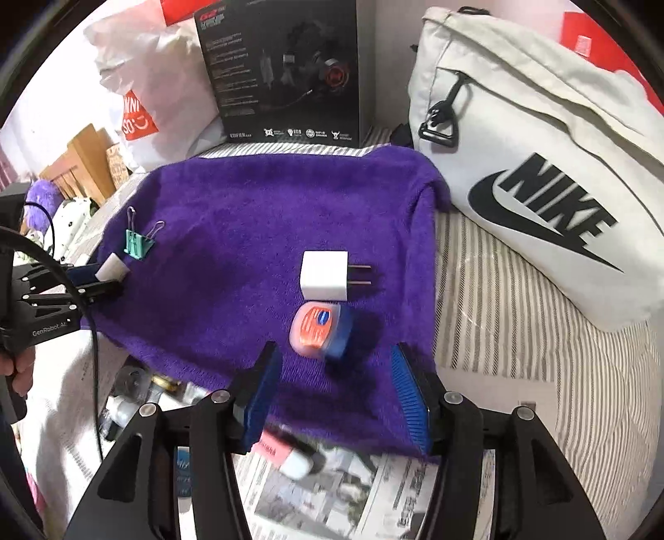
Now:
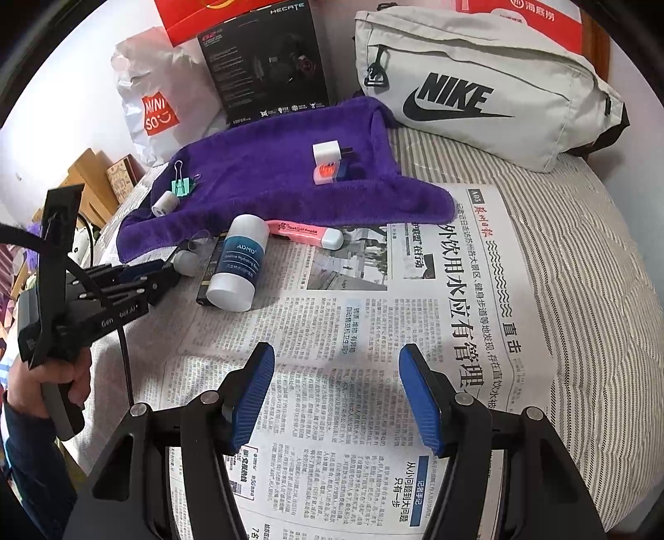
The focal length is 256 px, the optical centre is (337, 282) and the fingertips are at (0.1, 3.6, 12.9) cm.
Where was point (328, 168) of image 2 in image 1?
[317, 327]
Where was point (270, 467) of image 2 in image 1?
out of view
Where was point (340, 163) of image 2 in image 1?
[342, 314]
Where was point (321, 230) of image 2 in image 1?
[283, 452]
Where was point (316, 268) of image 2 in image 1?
[269, 491]
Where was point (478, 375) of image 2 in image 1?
out of view
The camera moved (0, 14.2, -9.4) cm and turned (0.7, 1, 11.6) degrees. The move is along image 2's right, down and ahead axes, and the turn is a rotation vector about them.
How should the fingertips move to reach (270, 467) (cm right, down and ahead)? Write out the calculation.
Same point in image 1: out of view, so can't triangulate
Depth by eye ≈ 12.3 cm
Right of the camera ≈ -4.1 cm
Down from the camera ≈ 11.4 cm
From the fingertips = (right, down, depth) − fingertips = (-4.1, 11.4, 12.3) − (0.1, 3.6, 12.9) = (-4.2, 7.8, -0.6) cm
Between the fingers? no
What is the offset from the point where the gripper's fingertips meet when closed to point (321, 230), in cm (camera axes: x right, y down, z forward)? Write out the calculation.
Same point in image 1: (283, 452)
Lens distortion: too large to triangulate
Depth by eye ≈ 20.8 cm
Right of the camera = (x − centre x) × depth ÷ focal length = (321 − 337) × 20.8 ÷ 256 = -1.3 cm
Down from the camera = (y − centre y) × depth ÷ focal length = (230 − 282) × 20.8 ÷ 256 = -4.2 cm
From the fingertips = (right, down, depth) − fingertips = (-1.3, -4.2, 20.8) − (0.1, 3.6, 12.9) = (-1.4, -7.8, 7.9) cm
Between the fingers? no
